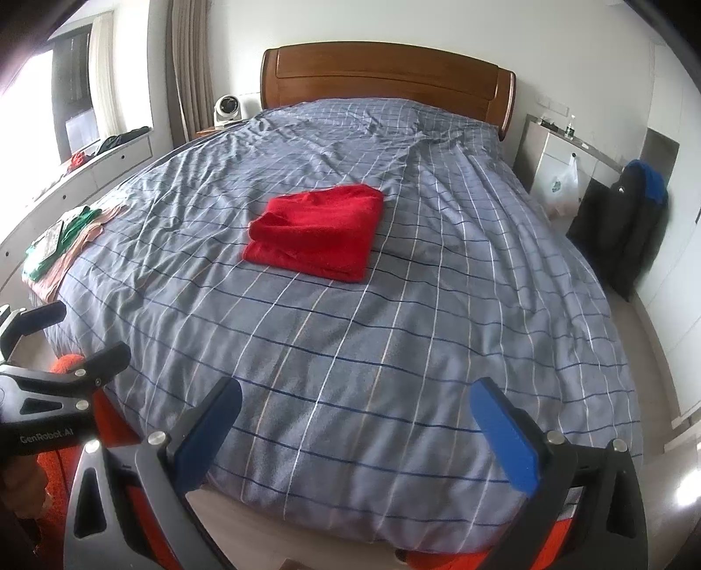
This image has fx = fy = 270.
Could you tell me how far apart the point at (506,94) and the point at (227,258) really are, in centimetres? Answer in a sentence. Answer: The estimated distance from the point at (227,258) to the point at (506,94) is 184.8 cm.
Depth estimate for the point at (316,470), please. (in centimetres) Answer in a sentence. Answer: In camera coordinates, the point at (316,470) has a depth of 20.2 cm.
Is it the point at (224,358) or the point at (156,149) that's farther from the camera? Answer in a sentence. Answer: In terms of distance to the camera, between the point at (224,358) and the point at (156,149) the larger belongs to the point at (156,149).
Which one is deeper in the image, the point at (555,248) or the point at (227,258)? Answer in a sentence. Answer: Comparing the point at (227,258) with the point at (555,248), the object at greater depth is the point at (555,248).
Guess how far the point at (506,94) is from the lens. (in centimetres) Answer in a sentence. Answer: The estimated depth of the point at (506,94) from the camera is 112.6 cm.
